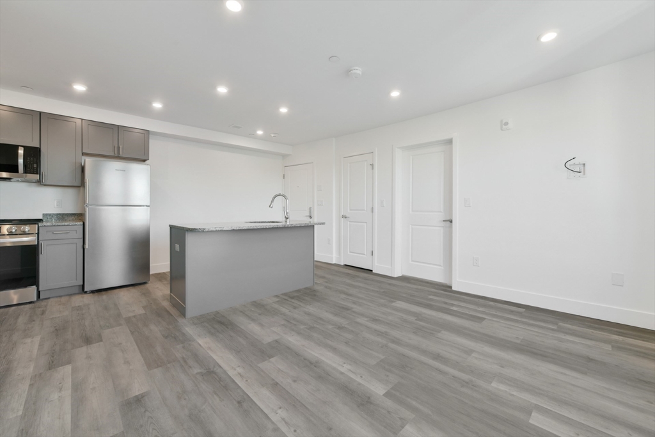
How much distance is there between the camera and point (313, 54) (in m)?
2.53

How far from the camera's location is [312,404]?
1.54m

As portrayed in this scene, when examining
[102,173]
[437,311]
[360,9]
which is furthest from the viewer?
[102,173]

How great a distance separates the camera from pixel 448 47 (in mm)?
2422

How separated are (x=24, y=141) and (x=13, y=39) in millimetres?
1621

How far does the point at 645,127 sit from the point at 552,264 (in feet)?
5.16

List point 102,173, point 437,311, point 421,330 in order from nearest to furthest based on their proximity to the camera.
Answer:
point 421,330
point 437,311
point 102,173

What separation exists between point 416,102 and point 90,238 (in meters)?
4.77

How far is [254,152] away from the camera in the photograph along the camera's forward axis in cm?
611

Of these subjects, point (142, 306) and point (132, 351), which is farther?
point (142, 306)

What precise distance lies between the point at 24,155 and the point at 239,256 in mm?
3002

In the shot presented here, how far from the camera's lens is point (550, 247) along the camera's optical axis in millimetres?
3104

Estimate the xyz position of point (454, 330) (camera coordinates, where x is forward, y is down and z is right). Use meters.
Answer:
(2.52, 1.06, 1.20)

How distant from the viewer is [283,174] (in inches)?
263

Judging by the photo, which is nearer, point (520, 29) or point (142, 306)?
point (520, 29)

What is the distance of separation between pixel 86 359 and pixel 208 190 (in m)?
3.77

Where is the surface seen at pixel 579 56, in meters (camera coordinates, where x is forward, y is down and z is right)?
(2.58, -1.57, 2.44)

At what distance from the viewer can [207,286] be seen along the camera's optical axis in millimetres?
2928

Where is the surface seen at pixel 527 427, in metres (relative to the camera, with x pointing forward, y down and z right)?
(1.39, 1.08, 1.04)

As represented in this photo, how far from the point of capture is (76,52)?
249cm

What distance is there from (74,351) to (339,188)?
446 cm

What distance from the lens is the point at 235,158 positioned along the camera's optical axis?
577 cm

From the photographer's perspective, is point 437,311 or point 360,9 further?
point 437,311
